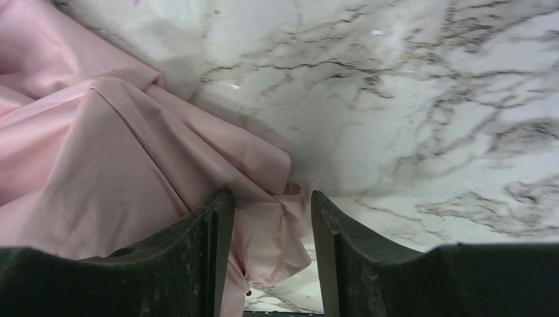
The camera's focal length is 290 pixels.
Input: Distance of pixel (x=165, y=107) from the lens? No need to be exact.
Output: Somewhere near 5 inches.
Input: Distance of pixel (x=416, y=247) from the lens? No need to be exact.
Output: Somewhere near 7 inches.
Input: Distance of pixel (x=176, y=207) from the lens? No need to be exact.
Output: Somewhere near 5 inches.
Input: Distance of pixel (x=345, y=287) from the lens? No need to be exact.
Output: Somewhere near 3 inches.
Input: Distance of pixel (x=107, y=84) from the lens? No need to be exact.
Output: Somewhere near 5 inches.
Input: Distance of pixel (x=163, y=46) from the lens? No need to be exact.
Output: Somewhere near 5 inches.
